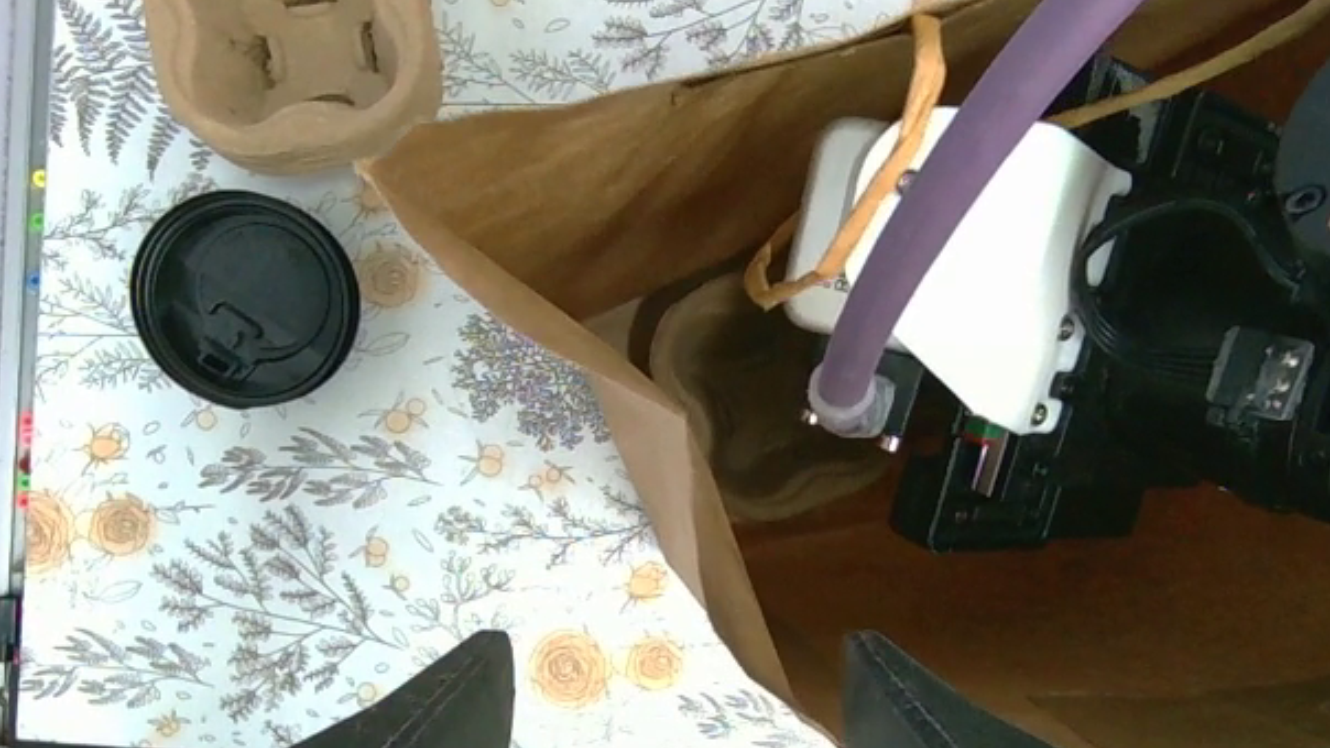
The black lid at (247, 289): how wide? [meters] 0.096 m
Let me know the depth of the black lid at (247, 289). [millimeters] 419 mm
